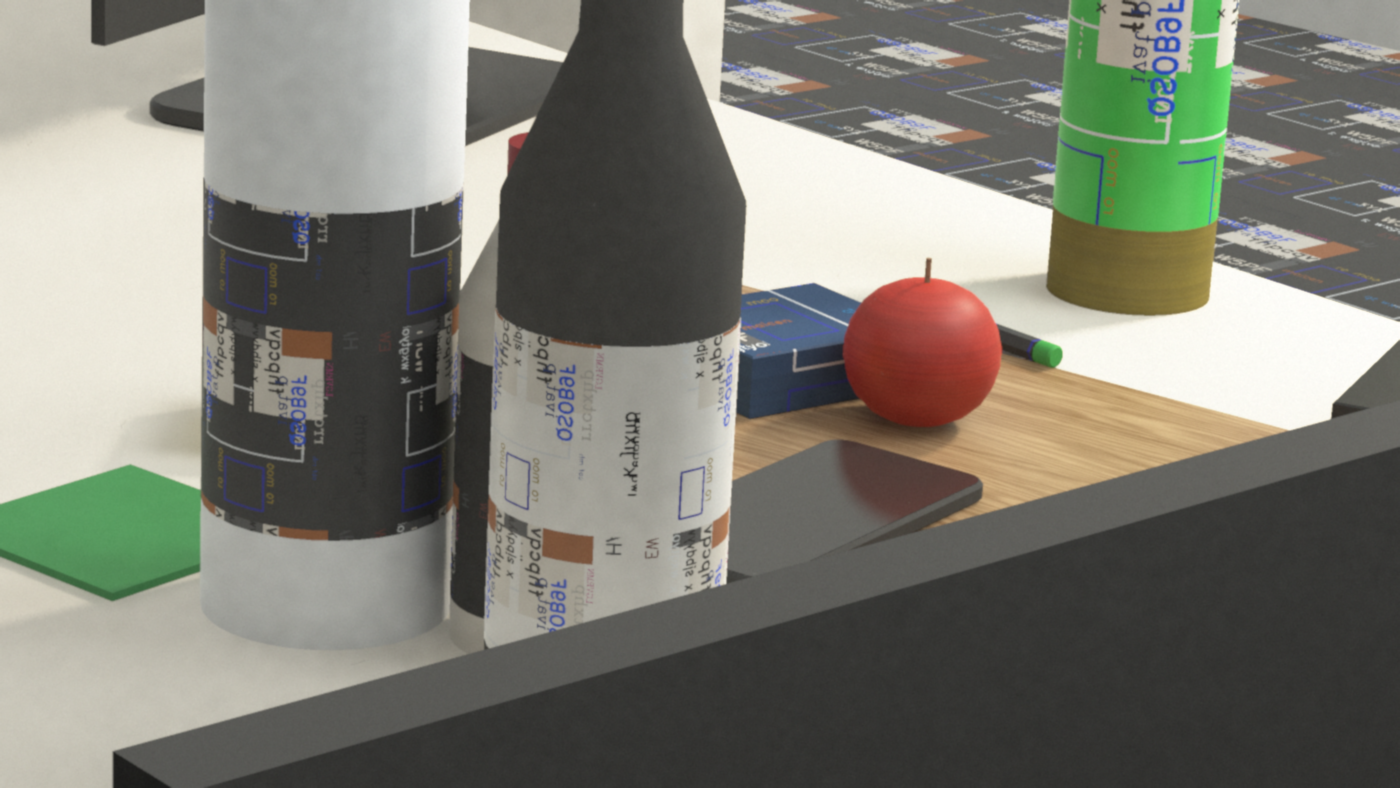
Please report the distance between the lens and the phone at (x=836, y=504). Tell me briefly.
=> Close to 1.41 m.
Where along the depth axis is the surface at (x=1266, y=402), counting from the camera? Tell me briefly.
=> About 1.58 m from the camera.
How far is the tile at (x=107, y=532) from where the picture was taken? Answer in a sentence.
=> The tile at (x=107, y=532) sits about 1.35 m away.
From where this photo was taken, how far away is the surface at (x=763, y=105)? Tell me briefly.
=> 4.88 m.
